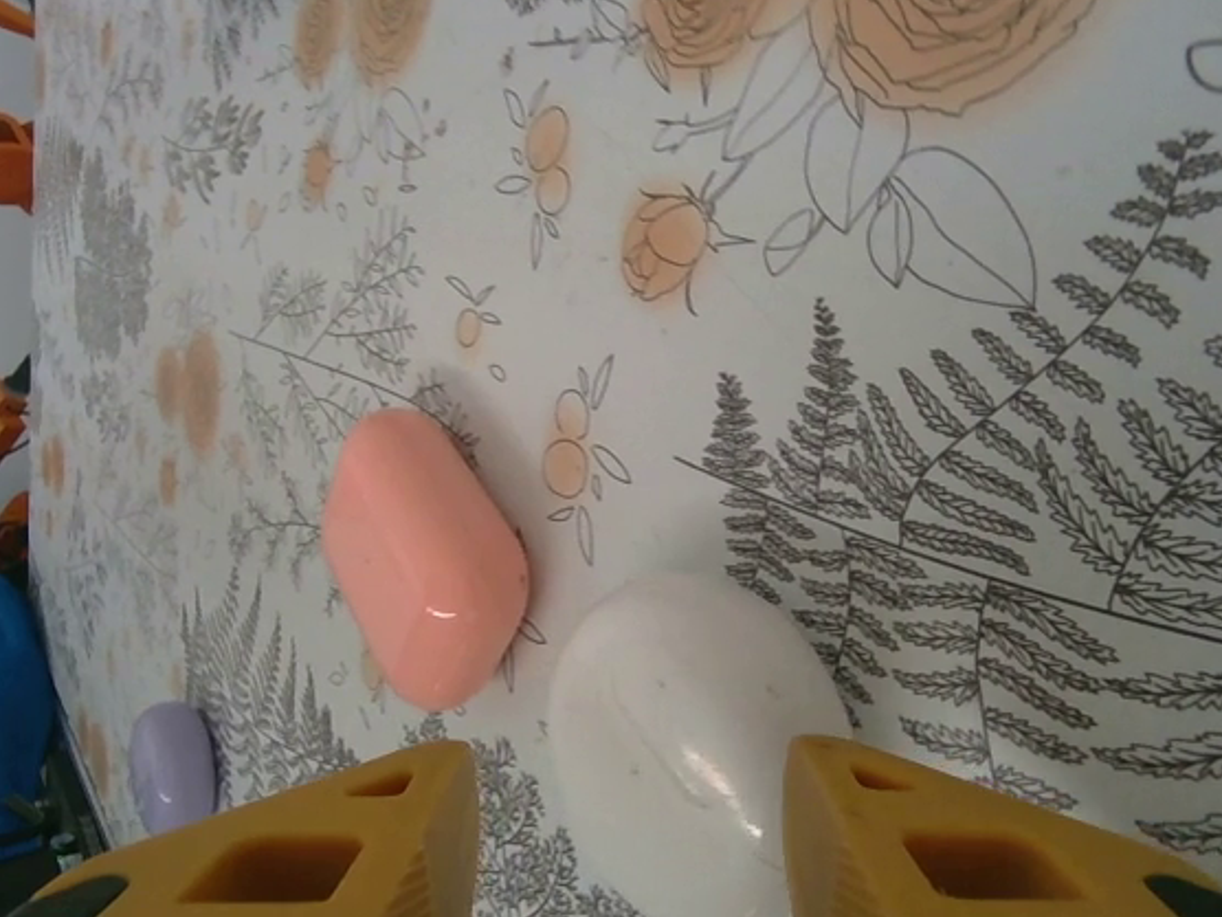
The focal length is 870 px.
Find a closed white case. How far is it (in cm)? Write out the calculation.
Position in the image: (691, 746)
Opposite edges: (634, 907), (740, 590)
Apparent span = √((740 - 634)² + (907 - 590)²) = 334 px
Physical span ≈ 4.6 cm
Depth = focal length · physical span / apparent span = 870 · 4.6 / 334 = 12.0 cm
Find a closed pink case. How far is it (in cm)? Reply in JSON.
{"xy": [425, 559], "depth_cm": 15.9}
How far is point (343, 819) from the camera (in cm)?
7.3
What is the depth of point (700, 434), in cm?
13.5
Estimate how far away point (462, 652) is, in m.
0.158
